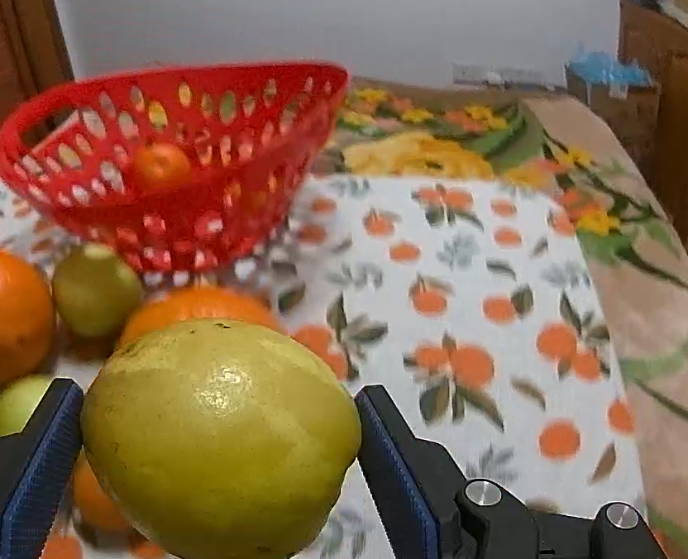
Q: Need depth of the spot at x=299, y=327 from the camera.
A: 28.3 cm.
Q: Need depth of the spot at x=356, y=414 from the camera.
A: 11.2 cm.
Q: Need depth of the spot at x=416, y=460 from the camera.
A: 9.3 cm.
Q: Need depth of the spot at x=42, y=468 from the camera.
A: 7.6 cm.
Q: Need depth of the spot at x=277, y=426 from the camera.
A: 9.4 cm.
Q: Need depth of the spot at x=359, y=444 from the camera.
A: 11.0 cm.
